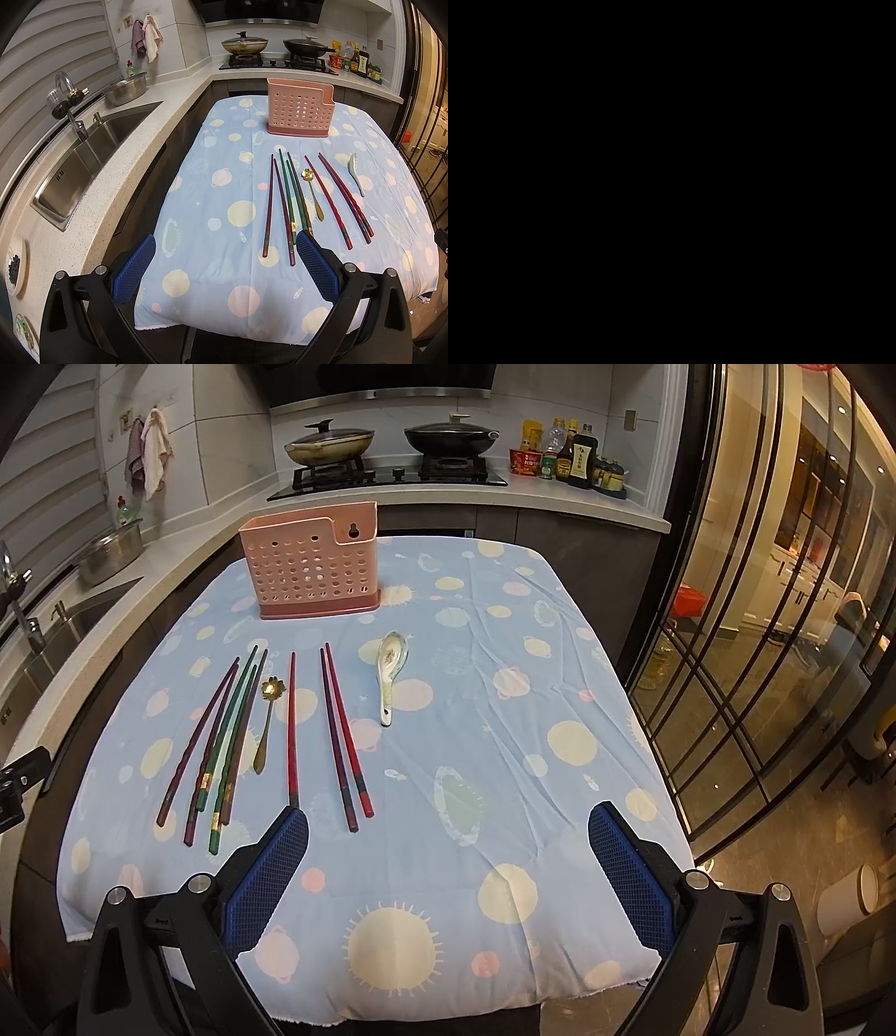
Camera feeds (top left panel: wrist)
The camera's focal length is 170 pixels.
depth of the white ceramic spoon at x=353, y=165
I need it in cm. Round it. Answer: about 33 cm
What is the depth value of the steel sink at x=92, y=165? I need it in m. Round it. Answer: about 0.62 m
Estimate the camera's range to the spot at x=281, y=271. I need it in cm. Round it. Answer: about 22 cm
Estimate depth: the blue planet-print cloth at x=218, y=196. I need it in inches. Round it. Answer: about 13 in
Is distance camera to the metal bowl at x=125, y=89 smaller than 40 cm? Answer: no
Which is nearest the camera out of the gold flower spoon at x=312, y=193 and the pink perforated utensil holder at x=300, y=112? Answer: the gold flower spoon
